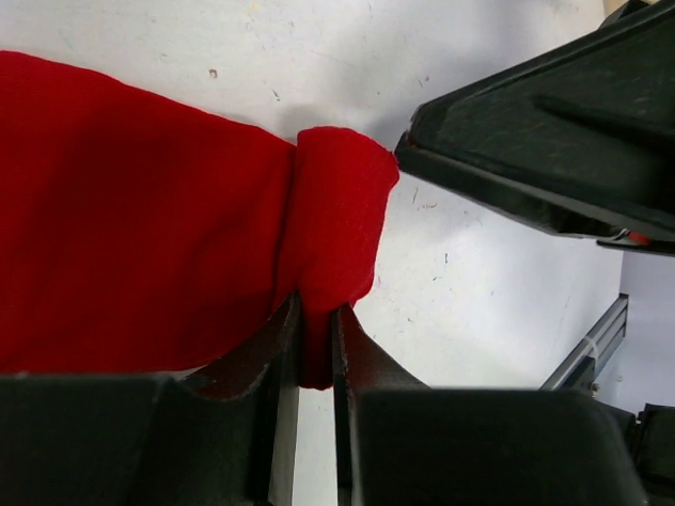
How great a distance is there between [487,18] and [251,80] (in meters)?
0.18

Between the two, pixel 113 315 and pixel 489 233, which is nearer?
pixel 113 315

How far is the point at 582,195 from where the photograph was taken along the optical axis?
112mm

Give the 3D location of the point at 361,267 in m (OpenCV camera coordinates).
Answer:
(0.008, 0.005, 0.139)

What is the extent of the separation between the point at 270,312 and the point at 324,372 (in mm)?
36

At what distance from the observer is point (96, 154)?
4.39 inches

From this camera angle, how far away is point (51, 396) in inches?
1.32

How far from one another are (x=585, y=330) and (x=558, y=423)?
1.845 ft

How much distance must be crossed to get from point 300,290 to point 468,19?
0.20 metres

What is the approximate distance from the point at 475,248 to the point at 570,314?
24.9 cm

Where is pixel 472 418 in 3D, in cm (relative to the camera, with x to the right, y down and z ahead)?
(1.1, 1.3, 3.3)

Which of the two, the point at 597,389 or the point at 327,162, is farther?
the point at 597,389

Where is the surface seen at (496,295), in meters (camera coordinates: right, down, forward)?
(0.119, 0.032, 0.313)

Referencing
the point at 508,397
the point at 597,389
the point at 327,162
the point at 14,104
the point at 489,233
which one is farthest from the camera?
the point at 597,389

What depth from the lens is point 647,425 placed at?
1.284 feet

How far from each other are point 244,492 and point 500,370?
12.50 inches

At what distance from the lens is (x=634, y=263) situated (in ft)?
2.03

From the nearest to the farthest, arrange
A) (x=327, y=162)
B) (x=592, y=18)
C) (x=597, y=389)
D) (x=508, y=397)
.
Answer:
(x=508, y=397) < (x=327, y=162) < (x=592, y=18) < (x=597, y=389)

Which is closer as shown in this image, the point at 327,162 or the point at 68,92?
the point at 68,92

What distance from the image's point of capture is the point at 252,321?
0.15 m

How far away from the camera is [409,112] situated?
0.696 feet

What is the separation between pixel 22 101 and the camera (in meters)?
0.10

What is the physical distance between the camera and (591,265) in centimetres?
48.3
